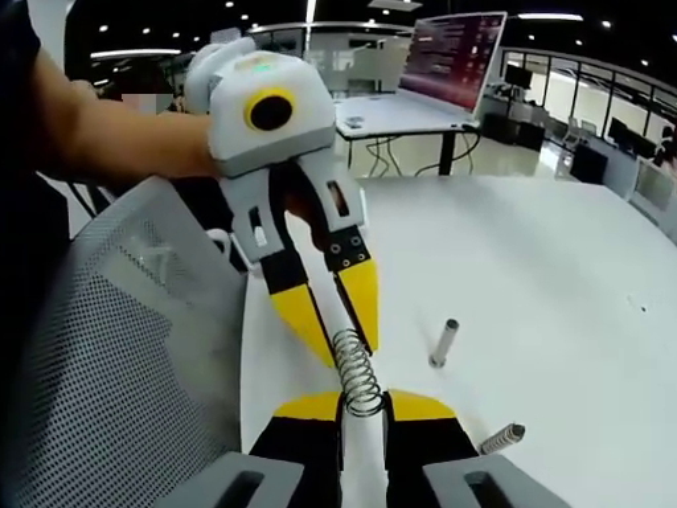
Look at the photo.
What's the distance to the spot at pixel (472, 269) from the camera position?
34 cm
Check if the spot at pixel (517, 245) is closer to camera than the spot at pixel (357, 163).
yes
What distance is the spot at pixel (397, 265) from the camera at?
36 cm
Find the depth of the spot at pixel (589, 310).
26 cm
